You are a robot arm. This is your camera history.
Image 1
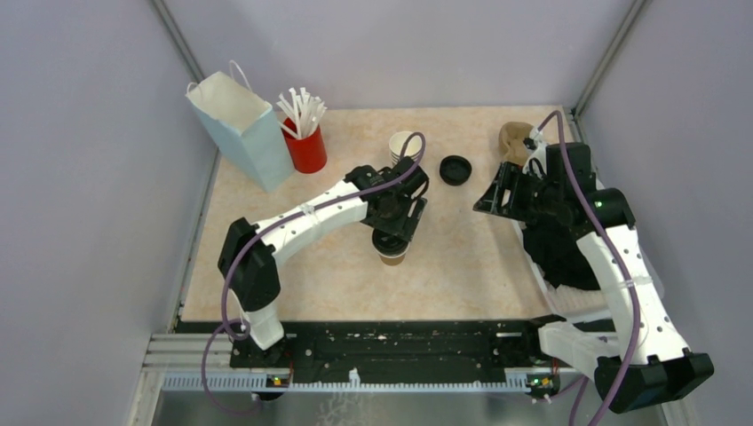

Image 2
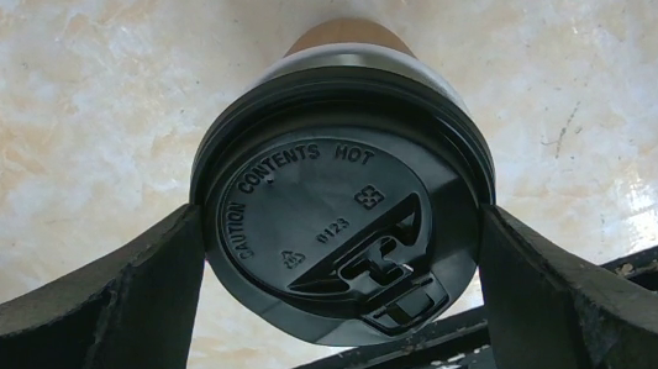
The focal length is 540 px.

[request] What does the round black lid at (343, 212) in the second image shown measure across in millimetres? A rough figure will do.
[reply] 86 millimeters
